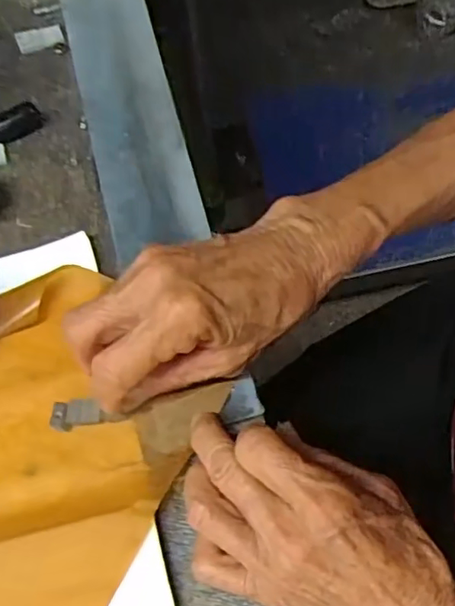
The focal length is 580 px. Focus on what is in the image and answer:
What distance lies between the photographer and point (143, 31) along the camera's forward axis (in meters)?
0.413

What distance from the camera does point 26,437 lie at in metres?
0.288

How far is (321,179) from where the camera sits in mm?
1197

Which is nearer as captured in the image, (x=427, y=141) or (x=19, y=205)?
(x=427, y=141)

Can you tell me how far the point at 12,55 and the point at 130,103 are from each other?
0.316 feet

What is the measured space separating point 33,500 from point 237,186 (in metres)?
0.954

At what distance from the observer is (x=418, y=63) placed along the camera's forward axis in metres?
1.384

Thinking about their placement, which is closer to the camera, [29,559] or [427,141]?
[29,559]

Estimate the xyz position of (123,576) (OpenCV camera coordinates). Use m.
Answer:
(-0.044, 0.117, 0.241)

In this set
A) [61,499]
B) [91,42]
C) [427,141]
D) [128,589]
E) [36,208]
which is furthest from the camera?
[91,42]

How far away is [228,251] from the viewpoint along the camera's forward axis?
258 mm

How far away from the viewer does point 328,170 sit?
119.0 cm

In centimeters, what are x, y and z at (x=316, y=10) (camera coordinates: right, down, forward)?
(24.8, -76.9, 167.4)

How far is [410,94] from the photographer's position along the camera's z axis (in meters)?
1.118

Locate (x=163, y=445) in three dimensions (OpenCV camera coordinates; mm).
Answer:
(-30, 69, 278)

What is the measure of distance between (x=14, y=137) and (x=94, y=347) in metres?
0.184

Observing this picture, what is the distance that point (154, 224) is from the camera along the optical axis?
34.2 cm

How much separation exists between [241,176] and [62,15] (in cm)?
76.1

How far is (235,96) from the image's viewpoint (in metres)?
1.147

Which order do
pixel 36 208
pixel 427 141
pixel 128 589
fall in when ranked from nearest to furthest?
pixel 128 589 < pixel 427 141 < pixel 36 208

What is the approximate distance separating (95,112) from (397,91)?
871mm

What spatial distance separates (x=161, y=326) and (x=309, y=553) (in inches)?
4.06

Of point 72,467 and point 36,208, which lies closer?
point 72,467
